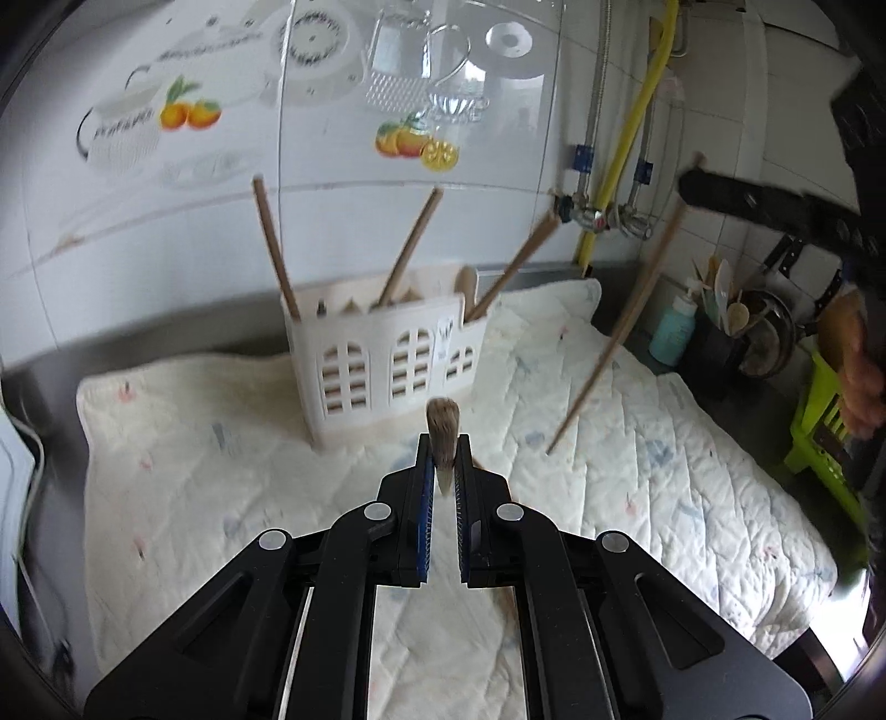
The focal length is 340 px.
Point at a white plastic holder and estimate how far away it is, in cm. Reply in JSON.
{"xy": [367, 371], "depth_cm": 27.7}
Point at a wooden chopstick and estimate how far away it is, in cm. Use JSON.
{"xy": [435, 196], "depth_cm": 21.6}
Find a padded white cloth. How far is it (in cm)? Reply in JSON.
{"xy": [201, 456], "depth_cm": 26.5}
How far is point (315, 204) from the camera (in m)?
0.301
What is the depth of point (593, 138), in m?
0.356
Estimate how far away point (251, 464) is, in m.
0.273
